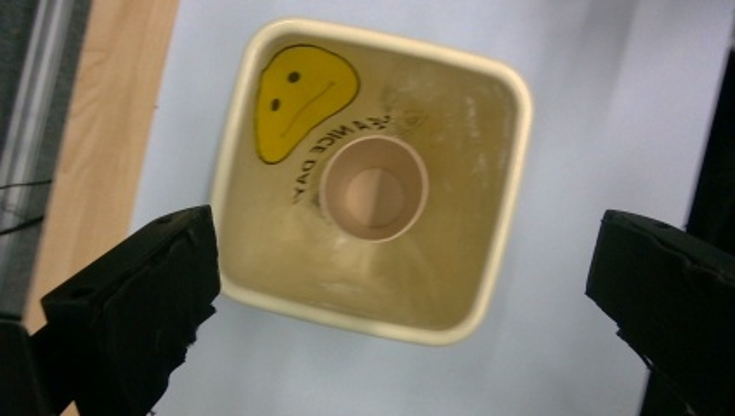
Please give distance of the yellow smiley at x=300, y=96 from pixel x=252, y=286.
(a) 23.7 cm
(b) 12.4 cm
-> (b)
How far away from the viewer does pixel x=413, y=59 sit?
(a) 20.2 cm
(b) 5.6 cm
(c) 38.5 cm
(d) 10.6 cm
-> (a)
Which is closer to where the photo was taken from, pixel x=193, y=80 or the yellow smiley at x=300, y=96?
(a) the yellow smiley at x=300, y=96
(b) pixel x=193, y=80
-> (a)
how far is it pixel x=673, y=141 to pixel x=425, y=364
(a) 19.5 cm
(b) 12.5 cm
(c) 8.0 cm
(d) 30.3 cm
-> (d)
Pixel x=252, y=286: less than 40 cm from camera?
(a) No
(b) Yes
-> (b)
